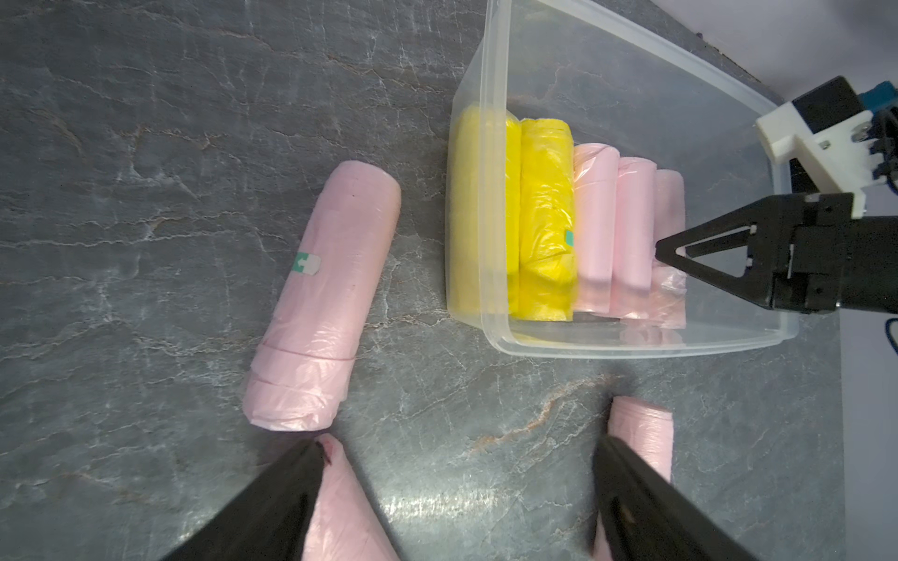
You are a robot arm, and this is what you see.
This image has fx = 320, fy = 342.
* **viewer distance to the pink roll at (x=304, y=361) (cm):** 16
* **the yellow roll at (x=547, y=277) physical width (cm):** 4
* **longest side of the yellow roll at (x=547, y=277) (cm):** 14
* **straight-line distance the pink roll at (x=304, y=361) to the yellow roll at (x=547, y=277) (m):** 0.16
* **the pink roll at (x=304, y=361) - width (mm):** 46
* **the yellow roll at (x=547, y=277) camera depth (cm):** 22
